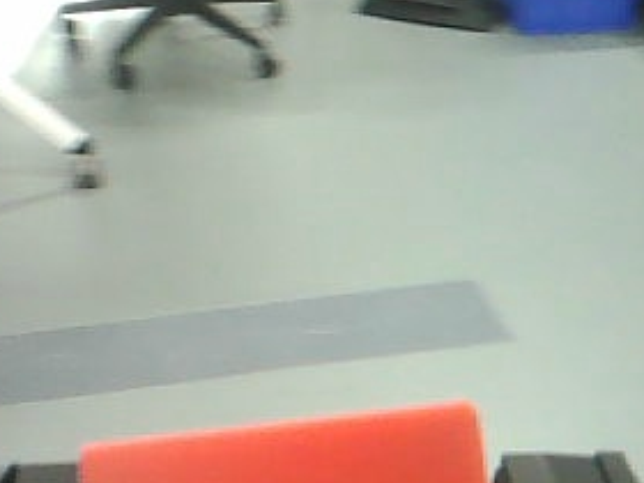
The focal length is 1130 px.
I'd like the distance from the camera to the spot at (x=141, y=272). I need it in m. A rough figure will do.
2.11 m from the camera.
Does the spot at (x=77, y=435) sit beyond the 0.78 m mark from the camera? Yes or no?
Yes.
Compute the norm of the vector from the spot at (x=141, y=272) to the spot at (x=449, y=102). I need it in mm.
I get 1023 mm.
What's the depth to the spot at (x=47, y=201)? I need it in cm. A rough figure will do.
The spot at (x=47, y=201) sits about 234 cm away.
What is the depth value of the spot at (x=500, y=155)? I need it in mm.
It's about 2540 mm away.
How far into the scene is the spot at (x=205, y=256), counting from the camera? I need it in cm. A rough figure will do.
The camera is 216 cm from the spot at (x=205, y=256).
